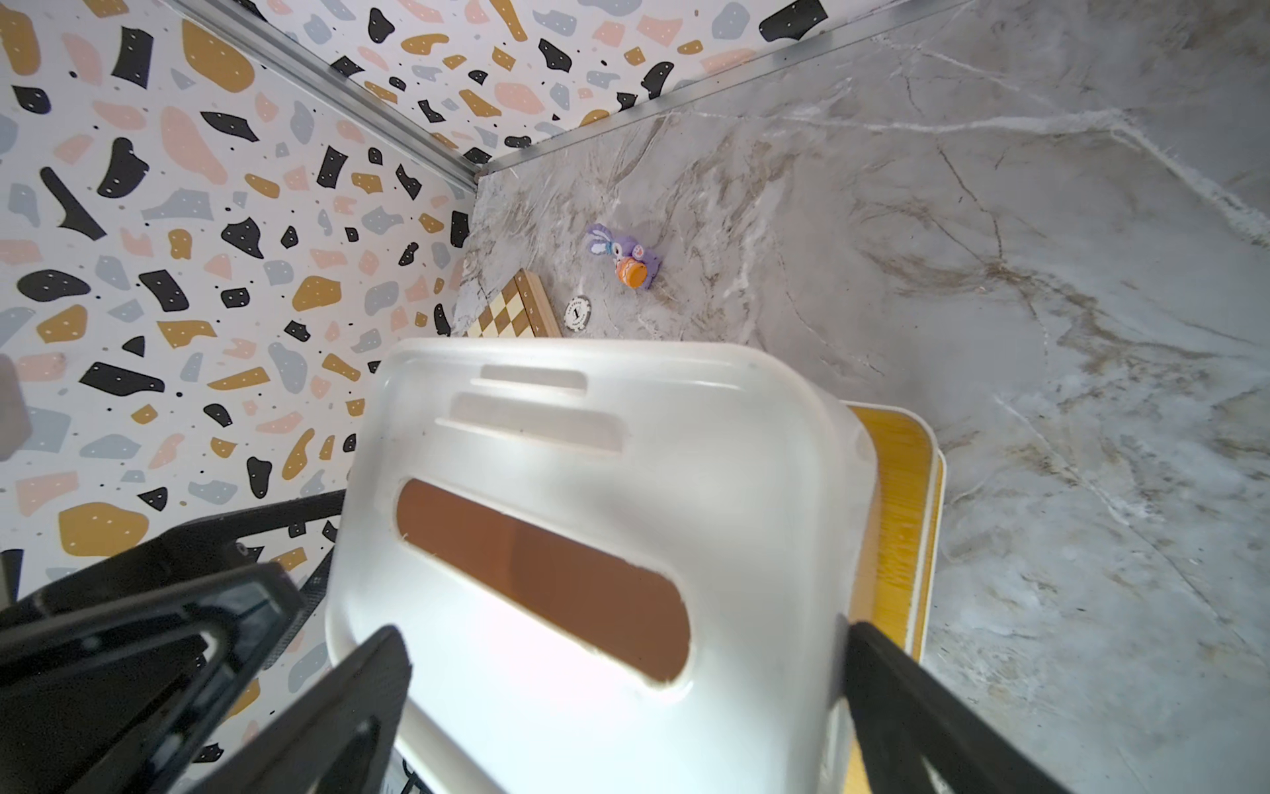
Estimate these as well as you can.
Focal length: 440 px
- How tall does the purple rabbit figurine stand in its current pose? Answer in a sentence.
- Its top is 39 millimetres up.
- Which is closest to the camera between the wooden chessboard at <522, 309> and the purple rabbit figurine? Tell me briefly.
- Going with the purple rabbit figurine.
